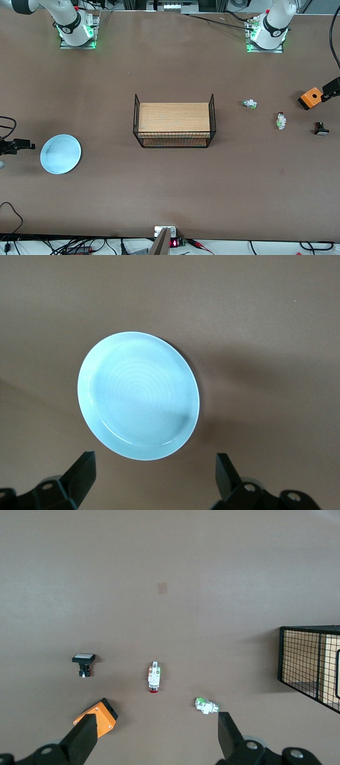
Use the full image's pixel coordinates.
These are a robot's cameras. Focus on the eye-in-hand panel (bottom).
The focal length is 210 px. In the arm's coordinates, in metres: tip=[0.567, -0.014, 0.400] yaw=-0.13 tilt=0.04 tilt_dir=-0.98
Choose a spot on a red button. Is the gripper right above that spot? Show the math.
Red button: pixel (154, 677)
Where the gripper would land: (164, 644)
Error right in the picture ≈ -0.028 m
Error up in the picture ≈ -0.079 m
Picture right, in the arm's axes = (cos(yaw), sin(yaw)) = (cos(-0.13), sin(-0.13)) = (0.992, -0.130)
Picture up, in the arm's axes = (-sin(yaw), cos(yaw)) = (0.130, 0.992)
Move = error right × picture right + error up × picture up = -0.028 × (0.992, -0.130) + (-0.079) × (0.130, 0.992) = (-0.038, -0.075) m
Goal = tip + move = (0.567, -0.014) + (-0.038, -0.075) = (0.529, -0.089) m
Length of the move = √((-0.038)² + (-0.075)²) = 0.084 m
Lined up (within 0.02 m)? 0.084 ≥ 0.02, so no
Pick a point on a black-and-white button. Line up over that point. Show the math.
Black-and-white button: pixel (84, 664)
Where the gripper would land: (164, 644)
Error right in the picture ≈ -0.214 m
Error up in the picture ≈ -0.045 m
Picture right, in the arm's axes = (cos(yaw), sin(yaw)) = (cos(-0.13), sin(-0.13)) = (0.992, -0.130)
Picture up, in the arm's axes = (-sin(yaw), cos(yaw)) = (0.130, 0.992)
Move = error right × picture right + error up × picture up = -0.214 × (0.992, -0.130) + (-0.045) × (0.130, 0.992) = (-0.218, -0.017) m
Goal = tip + move = (0.567, -0.014) + (-0.218, -0.017) = (0.349, -0.031) m
Length of the move = √((-0.218)² + (-0.017)²) = 0.219 m
Lined up to begin with (within 0.02 m)? 0.219 ≥ 0.02, so no
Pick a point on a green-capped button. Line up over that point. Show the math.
Green-capped button: pixel (206, 705)
Where the gripper would land: (164, 644)
Error right in the picture ≈ 0.110 m
Error up in the picture ≈ -0.164 m
Picture right, in the arm's axes = (cos(yaw), sin(yaw)) = (cos(-0.13), sin(-0.13)) = (0.992, -0.130)
Picture up, in the arm's axes = (-sin(yaw), cos(yaw)) = (0.130, 0.992)
Move = error right × picture right + error up × picture up = 0.110 × (0.992, -0.130) + (-0.164) × (0.130, 0.992) = (0.088, -0.177) m
Goal = tip + move = (0.567, -0.014) + (0.088, -0.177) = (0.655, -0.191) m
Length of the move = √(0.088² + (-0.177)²) = 0.198 m
Lined up to begin with (within 0.02 m)? 0.198 ≥ 0.02, so no
